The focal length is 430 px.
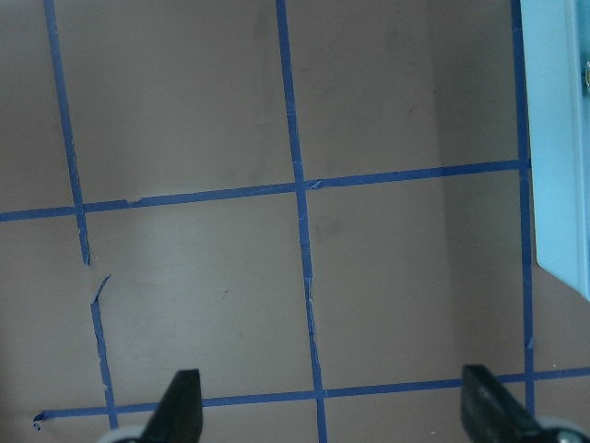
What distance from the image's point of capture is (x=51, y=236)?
0.481m

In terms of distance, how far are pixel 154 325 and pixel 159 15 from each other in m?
0.337

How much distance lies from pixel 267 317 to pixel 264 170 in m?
0.166

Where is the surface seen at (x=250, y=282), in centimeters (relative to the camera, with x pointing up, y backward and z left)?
(-6.9, -48.0, 5.2)

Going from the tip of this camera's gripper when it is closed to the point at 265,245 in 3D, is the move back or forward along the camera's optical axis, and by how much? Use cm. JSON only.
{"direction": "forward", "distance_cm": 31.3}

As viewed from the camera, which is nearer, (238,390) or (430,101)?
(430,101)

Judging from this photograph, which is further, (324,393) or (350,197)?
(324,393)

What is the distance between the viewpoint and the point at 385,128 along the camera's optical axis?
1.484 feet

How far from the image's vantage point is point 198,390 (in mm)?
141

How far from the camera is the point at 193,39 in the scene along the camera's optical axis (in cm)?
44.7

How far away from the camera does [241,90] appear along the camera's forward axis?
1.484 ft

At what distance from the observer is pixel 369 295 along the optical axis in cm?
47.7

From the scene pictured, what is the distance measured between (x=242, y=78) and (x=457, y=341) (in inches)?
14.63

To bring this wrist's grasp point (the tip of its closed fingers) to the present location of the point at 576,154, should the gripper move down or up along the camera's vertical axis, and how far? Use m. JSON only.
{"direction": "up", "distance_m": 0.114}

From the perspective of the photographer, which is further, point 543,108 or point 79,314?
point 79,314

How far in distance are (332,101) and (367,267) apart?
18.2 cm

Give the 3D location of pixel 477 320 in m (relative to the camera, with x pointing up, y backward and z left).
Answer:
(-0.110, -0.477, -0.200)

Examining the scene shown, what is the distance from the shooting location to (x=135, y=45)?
0.450 m

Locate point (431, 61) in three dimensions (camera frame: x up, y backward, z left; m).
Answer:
(0.165, -0.442, -0.139)

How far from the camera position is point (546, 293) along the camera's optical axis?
470 mm

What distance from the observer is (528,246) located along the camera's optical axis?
1.522ft

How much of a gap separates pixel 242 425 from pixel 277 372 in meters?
0.078

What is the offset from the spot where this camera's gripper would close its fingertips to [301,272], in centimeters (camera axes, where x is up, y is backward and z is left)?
(0.1, -31.6, 0.6)

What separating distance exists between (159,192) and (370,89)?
0.822 feet

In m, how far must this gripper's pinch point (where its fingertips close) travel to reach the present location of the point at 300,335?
0.333
